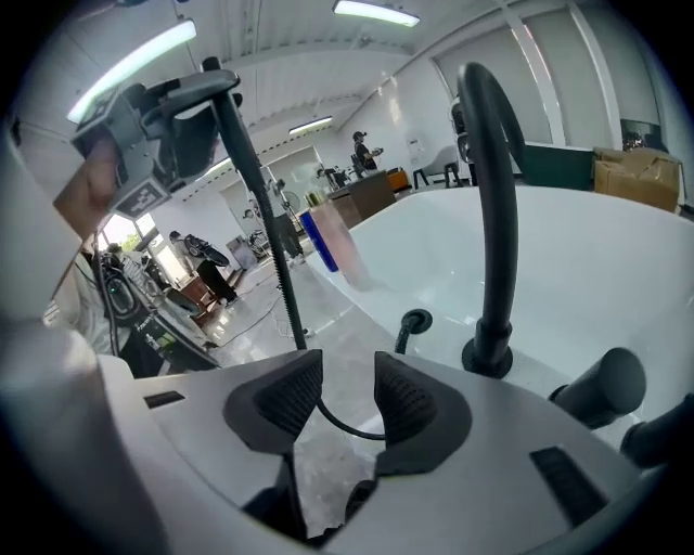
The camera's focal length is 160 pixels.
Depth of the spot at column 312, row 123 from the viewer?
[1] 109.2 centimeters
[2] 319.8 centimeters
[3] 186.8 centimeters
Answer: [2]
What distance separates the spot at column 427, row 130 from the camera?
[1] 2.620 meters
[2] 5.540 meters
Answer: [1]
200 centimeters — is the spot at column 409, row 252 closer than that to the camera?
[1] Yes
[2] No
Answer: [1]
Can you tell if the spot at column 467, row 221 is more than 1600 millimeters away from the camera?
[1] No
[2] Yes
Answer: [1]
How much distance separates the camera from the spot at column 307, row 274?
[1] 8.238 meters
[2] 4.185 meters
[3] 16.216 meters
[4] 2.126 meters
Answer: [4]
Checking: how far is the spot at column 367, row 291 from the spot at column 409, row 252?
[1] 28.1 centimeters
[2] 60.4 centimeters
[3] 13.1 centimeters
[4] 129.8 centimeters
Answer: [2]
